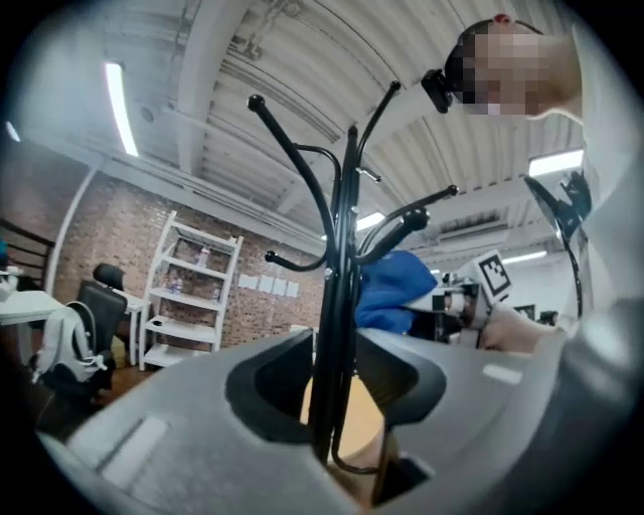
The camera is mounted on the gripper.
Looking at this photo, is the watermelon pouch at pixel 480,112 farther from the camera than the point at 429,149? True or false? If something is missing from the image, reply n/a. n/a
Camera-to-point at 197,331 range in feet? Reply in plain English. In this image, the depth of the point at 197,331 is roughly 4.7 feet.
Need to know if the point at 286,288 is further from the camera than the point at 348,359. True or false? true
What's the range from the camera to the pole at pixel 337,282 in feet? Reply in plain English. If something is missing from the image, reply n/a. Seen from the camera, the pole at pixel 337,282 lies at a depth of 0.6 feet.
